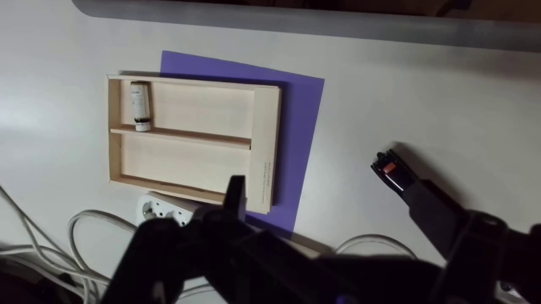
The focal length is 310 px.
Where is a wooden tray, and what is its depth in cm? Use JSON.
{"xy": [266, 126], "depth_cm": 43.5}
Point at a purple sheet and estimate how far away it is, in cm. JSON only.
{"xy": [302, 139], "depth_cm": 45.0}
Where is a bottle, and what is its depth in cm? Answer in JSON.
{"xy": [140, 103], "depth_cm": 48.5}
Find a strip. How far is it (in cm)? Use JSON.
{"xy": [162, 210], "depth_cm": 51.0}
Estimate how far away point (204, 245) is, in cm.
11.3
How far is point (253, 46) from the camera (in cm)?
44.4
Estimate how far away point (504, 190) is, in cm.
39.7
